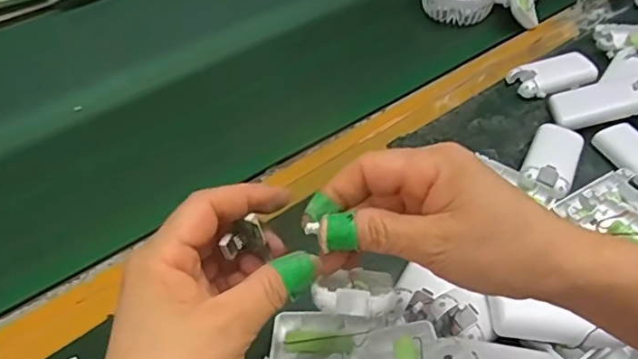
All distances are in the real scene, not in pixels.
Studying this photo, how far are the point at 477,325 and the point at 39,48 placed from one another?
1.991ft

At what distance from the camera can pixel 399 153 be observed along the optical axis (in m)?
0.275

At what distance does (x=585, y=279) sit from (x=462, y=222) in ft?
0.196

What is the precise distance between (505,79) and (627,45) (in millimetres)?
149

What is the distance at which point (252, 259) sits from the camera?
0.973 feet

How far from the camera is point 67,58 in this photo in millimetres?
699

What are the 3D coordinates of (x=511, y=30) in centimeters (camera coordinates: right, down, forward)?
(22.8, -17.5, 66.5)

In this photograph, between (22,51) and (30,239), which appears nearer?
(30,239)

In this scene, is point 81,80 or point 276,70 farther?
point 276,70

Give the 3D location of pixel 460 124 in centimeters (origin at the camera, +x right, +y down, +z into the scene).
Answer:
(14.2, -5.4, 55.7)

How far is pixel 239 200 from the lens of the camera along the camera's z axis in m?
0.267

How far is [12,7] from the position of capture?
0.672 metres

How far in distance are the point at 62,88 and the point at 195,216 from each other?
1.770 ft

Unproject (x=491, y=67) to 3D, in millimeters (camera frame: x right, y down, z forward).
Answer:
(186, -119, 603)

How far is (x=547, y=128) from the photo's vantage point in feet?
1.746

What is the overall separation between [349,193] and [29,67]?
560 millimetres

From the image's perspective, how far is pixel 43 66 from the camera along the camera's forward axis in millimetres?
687

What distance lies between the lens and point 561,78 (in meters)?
0.578

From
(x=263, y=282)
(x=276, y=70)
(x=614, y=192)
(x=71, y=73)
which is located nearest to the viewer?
(x=263, y=282)

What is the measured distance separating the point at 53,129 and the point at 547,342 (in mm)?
479

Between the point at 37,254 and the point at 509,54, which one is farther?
the point at 509,54

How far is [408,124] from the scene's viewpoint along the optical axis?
21.57 inches

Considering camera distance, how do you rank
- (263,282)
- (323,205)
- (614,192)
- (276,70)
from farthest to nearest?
(276,70) > (614,192) > (323,205) > (263,282)
